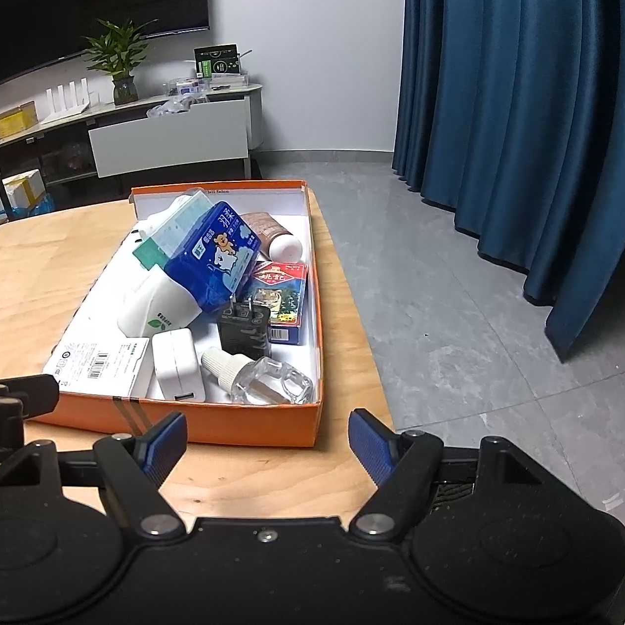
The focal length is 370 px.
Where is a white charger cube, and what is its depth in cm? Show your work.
Location: (177, 366)
Endpoints: (154, 373), (199, 363)
Apparent size = √((199 − 154)² + (373 − 363)²) = 46 px
Physical size ≈ 2.8 cm
Depth = focal length × physical size / apparent size = 370 × 2.8 / 46 = 22.5 cm
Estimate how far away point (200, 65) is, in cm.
131.6
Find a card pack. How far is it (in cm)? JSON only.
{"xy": [280, 299], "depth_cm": 30.0}
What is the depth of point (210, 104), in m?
1.15
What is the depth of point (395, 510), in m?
0.06
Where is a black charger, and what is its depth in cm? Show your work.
Location: (244, 331)
Endpoints: (218, 330), (270, 330)
Apparent size = 270 − 218 = 52 px
Physical size ≈ 3.5 cm
Depth = focal length × physical size / apparent size = 370 × 3.5 / 52 = 24.9 cm
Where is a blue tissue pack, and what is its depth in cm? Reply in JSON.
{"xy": [211, 260], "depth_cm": 27.6}
